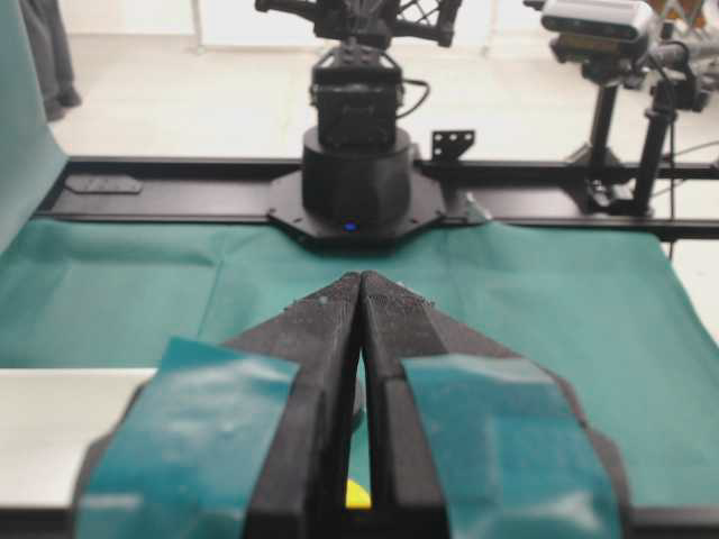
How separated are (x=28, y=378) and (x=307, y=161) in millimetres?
374

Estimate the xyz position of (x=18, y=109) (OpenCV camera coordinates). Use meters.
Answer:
(-0.375, -0.178, 0.811)

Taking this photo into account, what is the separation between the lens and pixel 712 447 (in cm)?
52.7

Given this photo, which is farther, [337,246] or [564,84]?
[564,84]

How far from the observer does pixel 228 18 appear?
14.149 feet

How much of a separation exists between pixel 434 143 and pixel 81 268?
48.1 cm

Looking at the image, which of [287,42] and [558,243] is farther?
[287,42]

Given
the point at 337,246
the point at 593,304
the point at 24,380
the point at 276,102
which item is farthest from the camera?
the point at 276,102

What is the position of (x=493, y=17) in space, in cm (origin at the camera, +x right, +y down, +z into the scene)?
(95.7, -162.3, 467.2)

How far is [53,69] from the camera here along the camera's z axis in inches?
127.21

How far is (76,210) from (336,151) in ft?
1.058

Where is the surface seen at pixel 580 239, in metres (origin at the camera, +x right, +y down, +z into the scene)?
(0.257, -0.028, 0.790)

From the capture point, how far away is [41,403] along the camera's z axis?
53.9 centimetres

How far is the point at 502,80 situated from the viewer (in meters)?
4.257

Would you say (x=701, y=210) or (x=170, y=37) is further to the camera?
(x=170, y=37)

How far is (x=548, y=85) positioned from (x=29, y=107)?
12.445 feet

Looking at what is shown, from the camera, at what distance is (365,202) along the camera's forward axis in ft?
2.541

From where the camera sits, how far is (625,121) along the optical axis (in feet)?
10.084

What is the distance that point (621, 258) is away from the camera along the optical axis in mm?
759

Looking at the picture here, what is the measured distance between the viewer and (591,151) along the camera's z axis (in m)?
0.947

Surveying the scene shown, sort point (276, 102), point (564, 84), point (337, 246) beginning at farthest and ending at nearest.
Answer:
1. point (564, 84)
2. point (276, 102)
3. point (337, 246)

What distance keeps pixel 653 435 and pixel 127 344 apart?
435 millimetres

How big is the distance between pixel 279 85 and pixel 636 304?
3.408m
